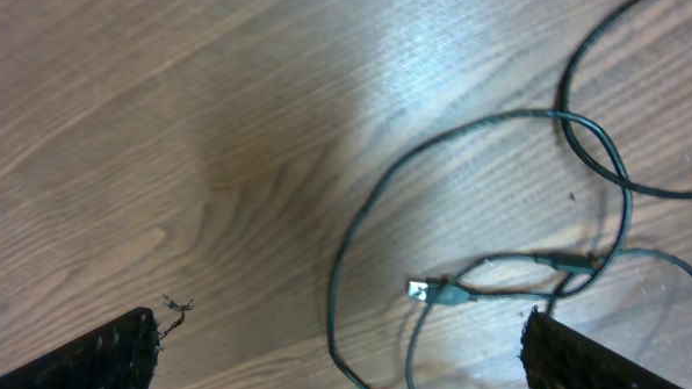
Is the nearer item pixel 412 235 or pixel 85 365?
pixel 85 365

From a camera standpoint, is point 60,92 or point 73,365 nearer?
point 73,365

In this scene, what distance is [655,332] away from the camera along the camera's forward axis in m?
0.26

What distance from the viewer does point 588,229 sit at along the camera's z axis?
9.82 inches

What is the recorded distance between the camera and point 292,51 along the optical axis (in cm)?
23.6

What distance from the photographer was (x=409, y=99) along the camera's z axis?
238 millimetres

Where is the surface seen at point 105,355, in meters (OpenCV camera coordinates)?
(-0.048, 0.032, 0.075)

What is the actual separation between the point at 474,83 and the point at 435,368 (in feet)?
0.67

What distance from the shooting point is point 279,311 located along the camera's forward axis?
0.28 metres

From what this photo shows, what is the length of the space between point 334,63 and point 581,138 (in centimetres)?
16.2

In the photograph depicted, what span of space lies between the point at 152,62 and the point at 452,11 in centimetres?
19.1

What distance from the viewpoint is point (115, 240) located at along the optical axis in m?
0.27

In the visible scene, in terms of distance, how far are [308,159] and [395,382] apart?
0.18 metres

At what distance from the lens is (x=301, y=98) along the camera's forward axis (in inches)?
9.52

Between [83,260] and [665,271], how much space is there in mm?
413

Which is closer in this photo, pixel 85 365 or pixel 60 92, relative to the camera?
pixel 85 365

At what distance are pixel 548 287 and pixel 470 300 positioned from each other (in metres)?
0.05

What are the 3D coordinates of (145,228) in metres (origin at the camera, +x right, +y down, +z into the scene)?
(-0.144, 0.024, 0.269)

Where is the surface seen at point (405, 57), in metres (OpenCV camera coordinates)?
(0.037, -0.084, 0.232)

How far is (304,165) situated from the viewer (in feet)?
0.82

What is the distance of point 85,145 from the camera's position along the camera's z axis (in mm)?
258
